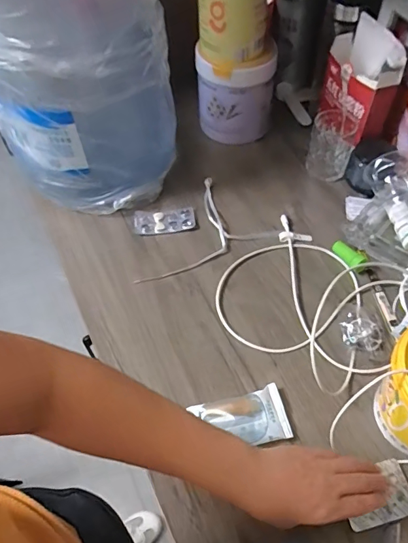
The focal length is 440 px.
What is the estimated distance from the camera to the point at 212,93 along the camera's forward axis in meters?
0.757

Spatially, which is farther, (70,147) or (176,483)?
(70,147)

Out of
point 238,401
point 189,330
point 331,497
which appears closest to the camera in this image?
point 331,497

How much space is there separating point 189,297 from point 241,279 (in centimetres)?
8.0

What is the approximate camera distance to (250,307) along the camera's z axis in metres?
0.599

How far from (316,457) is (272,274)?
0.287 meters

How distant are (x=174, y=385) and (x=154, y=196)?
0.332 m

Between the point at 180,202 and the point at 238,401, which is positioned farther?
the point at 180,202

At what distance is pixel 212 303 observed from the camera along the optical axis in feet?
1.993

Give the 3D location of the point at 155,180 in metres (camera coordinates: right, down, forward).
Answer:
(-0.075, -0.142, 0.733)

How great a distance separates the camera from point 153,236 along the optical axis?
688 mm

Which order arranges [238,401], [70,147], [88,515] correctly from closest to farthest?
[88,515] < [238,401] < [70,147]

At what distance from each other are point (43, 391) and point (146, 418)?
88mm

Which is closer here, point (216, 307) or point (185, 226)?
point (216, 307)

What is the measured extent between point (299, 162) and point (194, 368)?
41.3 centimetres

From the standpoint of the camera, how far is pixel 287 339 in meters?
0.570

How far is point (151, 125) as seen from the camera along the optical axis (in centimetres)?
66.2

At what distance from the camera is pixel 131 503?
119.1 centimetres

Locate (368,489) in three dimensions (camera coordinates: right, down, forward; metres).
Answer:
(0.159, 0.212, 0.403)

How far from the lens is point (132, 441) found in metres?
0.363

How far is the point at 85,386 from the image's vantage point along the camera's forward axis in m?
0.343

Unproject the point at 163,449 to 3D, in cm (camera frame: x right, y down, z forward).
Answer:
(-3.5, 15.4, 37.0)

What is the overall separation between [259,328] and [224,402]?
0.379 ft
